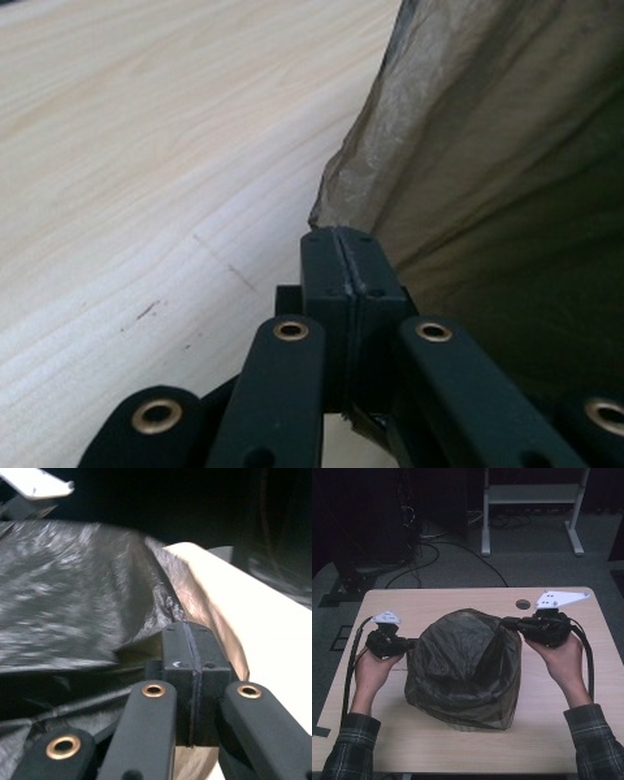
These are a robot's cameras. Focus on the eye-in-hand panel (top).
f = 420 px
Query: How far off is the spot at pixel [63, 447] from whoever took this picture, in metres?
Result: 0.158 metres, roughly.
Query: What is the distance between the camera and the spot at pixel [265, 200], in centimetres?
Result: Close to 23.9 centimetres.
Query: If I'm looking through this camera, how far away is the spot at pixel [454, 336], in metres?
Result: 0.071 metres or so.
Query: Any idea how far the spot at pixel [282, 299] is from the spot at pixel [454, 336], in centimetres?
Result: Somewhere around 3.7 centimetres.
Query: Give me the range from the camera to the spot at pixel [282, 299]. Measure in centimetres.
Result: The spot at pixel [282, 299] sits about 9.2 centimetres away.
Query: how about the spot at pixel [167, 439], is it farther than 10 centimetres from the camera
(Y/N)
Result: N.
